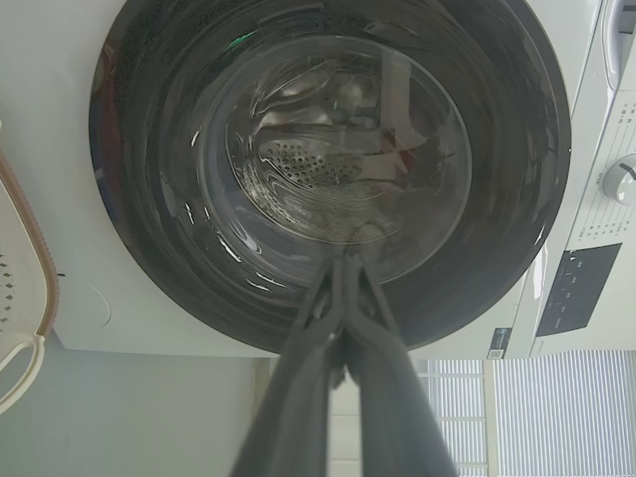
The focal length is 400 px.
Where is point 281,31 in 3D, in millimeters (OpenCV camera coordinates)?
(-34, -194, 372)

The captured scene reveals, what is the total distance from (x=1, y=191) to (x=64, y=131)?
89mm

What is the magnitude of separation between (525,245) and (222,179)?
0.365 m

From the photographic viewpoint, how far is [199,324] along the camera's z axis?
60.1cm

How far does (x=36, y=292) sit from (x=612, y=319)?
0.763m

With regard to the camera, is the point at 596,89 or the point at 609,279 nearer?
the point at 596,89

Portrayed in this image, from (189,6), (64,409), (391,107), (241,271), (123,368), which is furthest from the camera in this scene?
(123,368)

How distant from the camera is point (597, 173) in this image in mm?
411

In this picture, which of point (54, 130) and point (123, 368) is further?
point (123, 368)

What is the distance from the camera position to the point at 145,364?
93.4 centimetres

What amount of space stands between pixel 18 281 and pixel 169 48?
1.101 ft

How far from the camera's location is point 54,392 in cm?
69.1

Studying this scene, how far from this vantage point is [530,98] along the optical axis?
0.343 metres

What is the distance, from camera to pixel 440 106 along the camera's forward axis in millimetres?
404

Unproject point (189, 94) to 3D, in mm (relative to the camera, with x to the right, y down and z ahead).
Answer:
(-126, -142, 401)

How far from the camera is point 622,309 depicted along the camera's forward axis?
0.516 metres

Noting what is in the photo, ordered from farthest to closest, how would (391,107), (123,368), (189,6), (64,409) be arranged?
1. (123,368)
2. (64,409)
3. (391,107)
4. (189,6)

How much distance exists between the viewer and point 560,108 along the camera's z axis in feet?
1.126

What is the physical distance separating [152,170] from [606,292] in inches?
23.37

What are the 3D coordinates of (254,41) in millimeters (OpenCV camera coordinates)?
(-59, -185, 378)

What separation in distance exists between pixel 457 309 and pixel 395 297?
78mm

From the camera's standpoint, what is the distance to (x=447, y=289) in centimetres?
47.5
